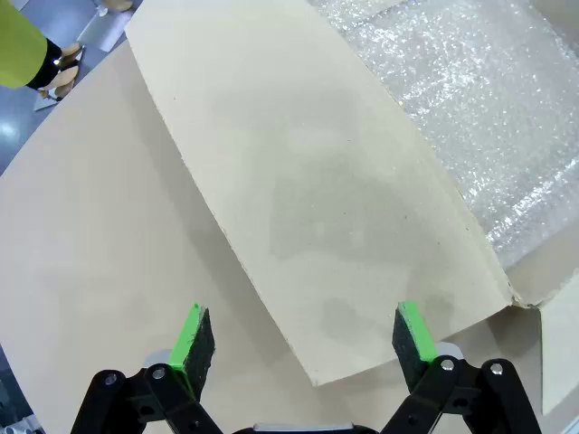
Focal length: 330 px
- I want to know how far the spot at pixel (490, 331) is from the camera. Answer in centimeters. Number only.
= 21.6
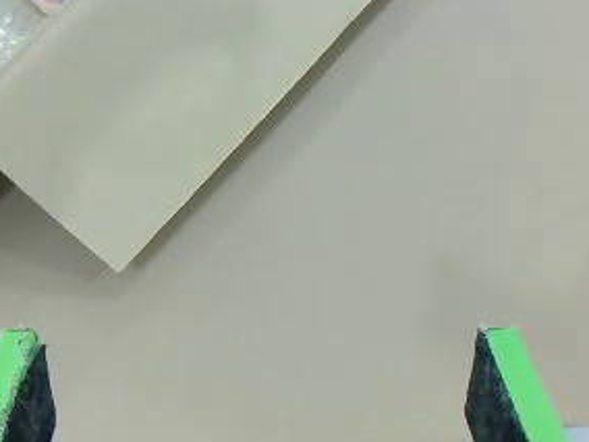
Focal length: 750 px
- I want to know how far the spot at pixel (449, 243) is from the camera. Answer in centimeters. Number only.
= 45.2
